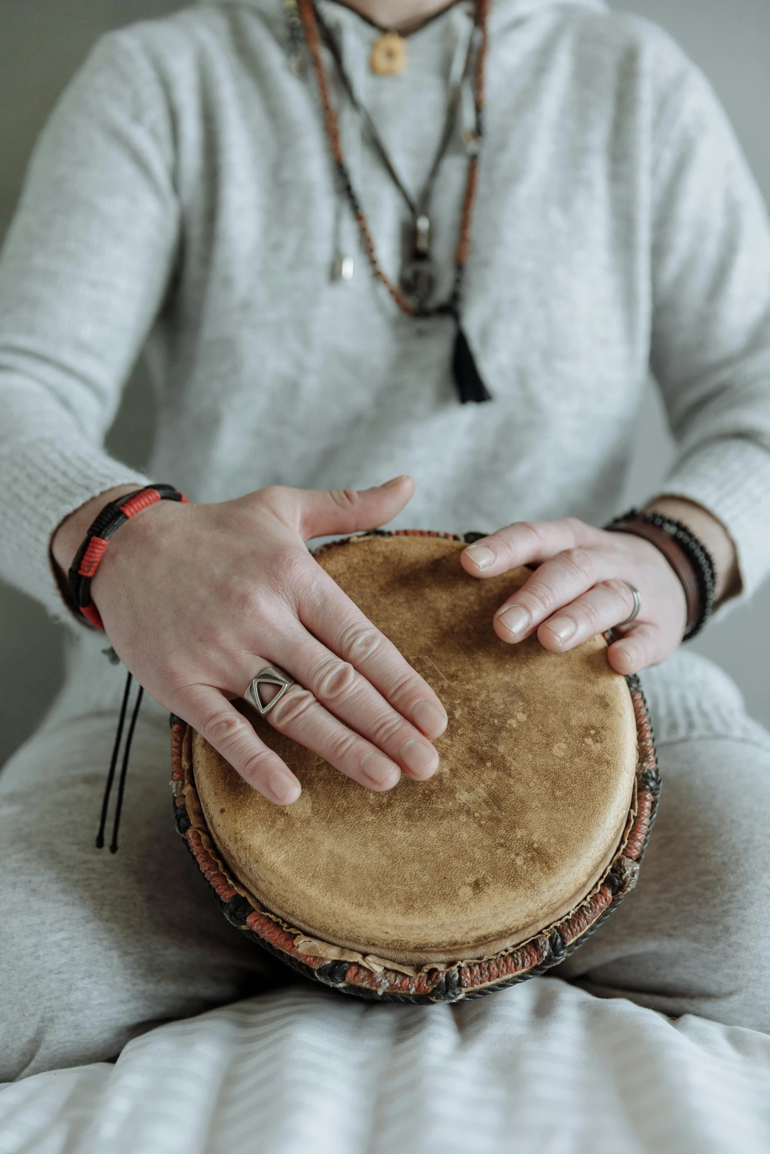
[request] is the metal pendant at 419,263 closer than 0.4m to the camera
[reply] no
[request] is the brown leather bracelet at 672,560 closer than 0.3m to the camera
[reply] no
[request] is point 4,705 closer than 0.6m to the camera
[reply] no
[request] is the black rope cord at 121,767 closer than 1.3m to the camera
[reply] yes
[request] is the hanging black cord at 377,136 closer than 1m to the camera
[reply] yes
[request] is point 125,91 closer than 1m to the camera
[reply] yes
